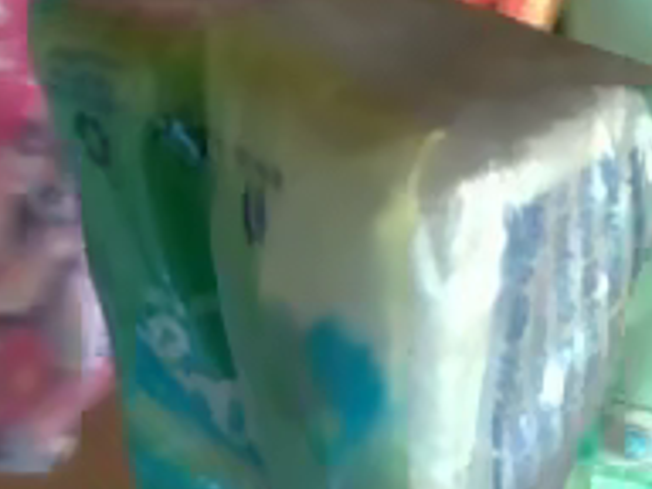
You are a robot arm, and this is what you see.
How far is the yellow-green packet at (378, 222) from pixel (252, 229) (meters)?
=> 0.012 m
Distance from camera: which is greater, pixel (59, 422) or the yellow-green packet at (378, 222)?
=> pixel (59, 422)
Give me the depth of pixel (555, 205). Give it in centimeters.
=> 6.8 cm
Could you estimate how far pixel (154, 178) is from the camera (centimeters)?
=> 9.0 cm
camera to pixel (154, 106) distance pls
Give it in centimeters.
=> 8.6 cm
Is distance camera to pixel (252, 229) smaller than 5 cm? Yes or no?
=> no
